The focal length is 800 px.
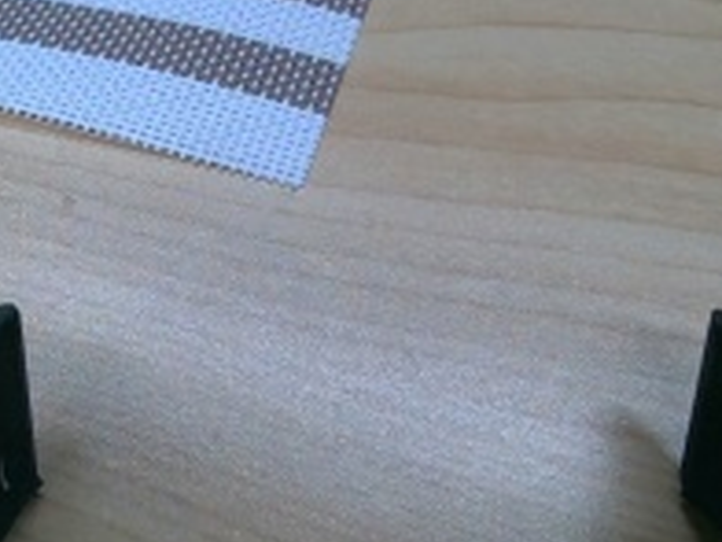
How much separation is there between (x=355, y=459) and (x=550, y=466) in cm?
2.5

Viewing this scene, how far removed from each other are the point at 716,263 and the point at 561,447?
39mm

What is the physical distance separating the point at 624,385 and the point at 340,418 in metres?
0.039

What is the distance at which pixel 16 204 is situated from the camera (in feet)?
0.384

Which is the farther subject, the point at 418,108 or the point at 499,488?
the point at 418,108

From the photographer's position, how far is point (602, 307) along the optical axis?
4.58 inches

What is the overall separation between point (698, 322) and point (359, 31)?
0.235 ft

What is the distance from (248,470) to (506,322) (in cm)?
4.1

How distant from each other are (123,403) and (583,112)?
8.6 cm

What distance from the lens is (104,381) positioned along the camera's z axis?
10.4cm

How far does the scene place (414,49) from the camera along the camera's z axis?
13.9 centimetres

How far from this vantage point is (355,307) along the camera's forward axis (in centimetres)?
11.3

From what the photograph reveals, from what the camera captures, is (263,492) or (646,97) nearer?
(263,492)

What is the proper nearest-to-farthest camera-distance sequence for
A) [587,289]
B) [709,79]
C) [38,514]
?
[38,514] → [587,289] → [709,79]

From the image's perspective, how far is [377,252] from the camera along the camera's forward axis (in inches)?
4.63

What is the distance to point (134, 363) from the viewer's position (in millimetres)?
106

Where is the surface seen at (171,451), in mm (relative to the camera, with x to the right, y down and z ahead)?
(-24, 23, 100)

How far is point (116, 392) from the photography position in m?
0.104

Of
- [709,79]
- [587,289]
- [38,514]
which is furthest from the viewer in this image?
[709,79]

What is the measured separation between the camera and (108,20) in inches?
5.37

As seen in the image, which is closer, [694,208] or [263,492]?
[263,492]

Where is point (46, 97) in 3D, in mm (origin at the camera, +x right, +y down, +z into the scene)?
(-51, -28, 127)

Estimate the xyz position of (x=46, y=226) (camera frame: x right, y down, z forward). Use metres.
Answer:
(-0.047, -0.007, 0.115)
